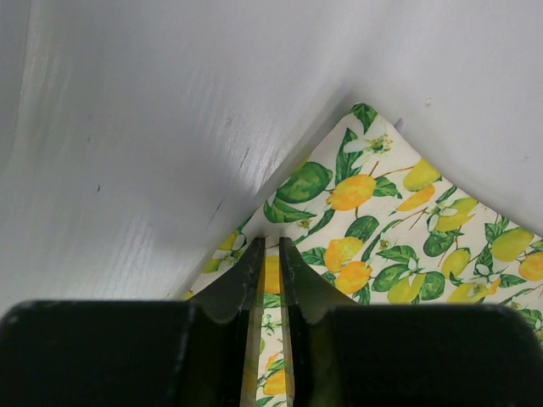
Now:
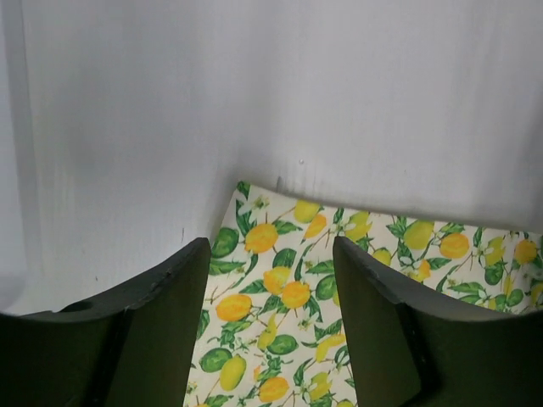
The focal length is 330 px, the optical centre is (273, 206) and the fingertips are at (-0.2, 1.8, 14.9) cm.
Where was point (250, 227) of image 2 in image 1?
[350, 174]
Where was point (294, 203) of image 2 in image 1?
[416, 160]
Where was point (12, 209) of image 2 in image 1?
out of view
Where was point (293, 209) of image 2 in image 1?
[411, 168]
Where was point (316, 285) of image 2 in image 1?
[379, 272]
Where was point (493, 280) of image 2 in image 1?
out of view
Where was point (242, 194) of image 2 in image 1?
[360, 123]
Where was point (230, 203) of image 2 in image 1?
[333, 131]
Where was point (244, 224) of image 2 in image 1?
[345, 167]
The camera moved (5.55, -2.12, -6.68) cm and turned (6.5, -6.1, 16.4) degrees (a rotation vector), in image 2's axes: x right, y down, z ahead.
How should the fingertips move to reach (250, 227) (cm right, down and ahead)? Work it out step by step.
In image 1: (350, 174)
Lens distortion: small
Without the rotation = (350, 174) rotated by (-6.5, 6.1, -16.4) degrees = (380, 185)
Shift in x = 380 − 250 = 130 px
Pixels from centre = 380 − 273 = 107 px
Depth = (focal length × move right − pixels from centre × move ahead) / shift = (330 × 5.55 − 107 × (-6.68)) / 130 = (1831.5 − (-714.76)) / 130 = 2546.26 / 130 = 19.6 cm
Right of the camera = (x − centre x) × depth / focal length = (250 − 273) × 19.6 / 330 = -1.4 cm
Down from the camera = (y − centre y) × depth / focal length = (227 − 206) × 19.6 / 330 = 1.2 cm
From the fingertips = (right, down, depth) − fingertips = (-1.4, 1.2, 19.6) − (-0.2, 1.8, 14.9) = (-1.2, -0.6, 4.7) cm
Between the fingers? no
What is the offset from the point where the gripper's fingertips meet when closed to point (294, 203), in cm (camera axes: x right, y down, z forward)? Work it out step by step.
In image 1: (416, 160)
Lens distortion: small
Without the rotation = (416, 160) rotated by (-6.5, 6.1, -16.4) degrees = (442, 151)
Shift in x = 442 − 294 = 148 px
Pixels from centre = 442 − 273 = 169 px
Depth = (focal length × move right − pixels from centre × move ahead) / shift = (330 × 5.55 − 169 × (-6.68)) / 148 = (1831.5 − (-1128.92)) / 148 = 2960.42 / 148 = 20.0 cm
Right of the camera = (x − centre x) × depth / focal length = (294 − 273) × 20.0 / 330 = 1.3 cm
Down from the camera = (y − centre y) × depth / focal length = (203 − 206) × 20.0 / 330 = -0.2 cm
From the fingertips = (right, down, depth) − fingertips = (1.3, -0.2, 20.0) − (-0.2, 1.8, 14.9) = (1.5, -2.0, 5.1) cm
Between the fingers? no
